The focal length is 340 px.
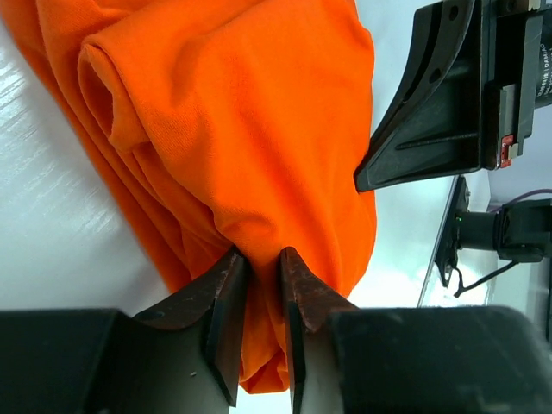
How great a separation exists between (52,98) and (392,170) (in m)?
0.183

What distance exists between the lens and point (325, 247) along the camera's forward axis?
161 millimetres

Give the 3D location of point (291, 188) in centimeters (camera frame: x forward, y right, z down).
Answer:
(14.5, 0.5, -1.0)

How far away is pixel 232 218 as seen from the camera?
127 mm

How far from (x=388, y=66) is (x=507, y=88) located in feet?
0.559

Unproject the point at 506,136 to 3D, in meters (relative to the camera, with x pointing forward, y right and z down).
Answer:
(0.197, 0.135, -0.044)

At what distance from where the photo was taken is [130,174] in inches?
5.17

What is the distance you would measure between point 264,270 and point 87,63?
0.094 m

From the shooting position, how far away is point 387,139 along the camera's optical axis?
209 mm

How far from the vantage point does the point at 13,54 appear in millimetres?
107

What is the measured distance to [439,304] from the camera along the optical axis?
53.8 cm

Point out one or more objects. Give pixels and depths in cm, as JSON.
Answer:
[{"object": "cloth", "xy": [260, 285], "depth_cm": 14.2}]

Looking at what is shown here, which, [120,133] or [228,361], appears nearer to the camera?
[228,361]

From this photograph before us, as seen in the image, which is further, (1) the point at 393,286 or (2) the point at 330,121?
(1) the point at 393,286

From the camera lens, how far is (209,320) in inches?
2.79

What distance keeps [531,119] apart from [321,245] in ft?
0.498

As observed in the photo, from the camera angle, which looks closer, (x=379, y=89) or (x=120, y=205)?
(x=120, y=205)

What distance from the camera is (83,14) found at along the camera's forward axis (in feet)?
0.339
